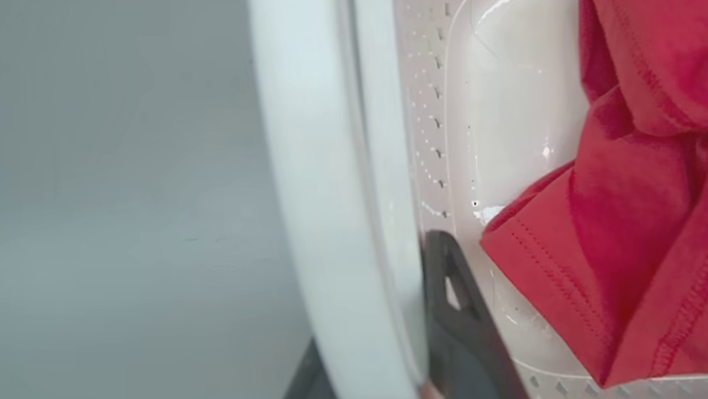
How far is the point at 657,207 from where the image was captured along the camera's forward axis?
166 mm

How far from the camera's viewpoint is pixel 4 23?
37.1 centimetres

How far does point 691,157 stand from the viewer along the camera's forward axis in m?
0.162

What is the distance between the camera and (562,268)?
0.571 ft

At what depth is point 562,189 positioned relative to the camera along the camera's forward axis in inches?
7.18

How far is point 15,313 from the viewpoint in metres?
0.340

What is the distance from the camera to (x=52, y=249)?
33.2cm
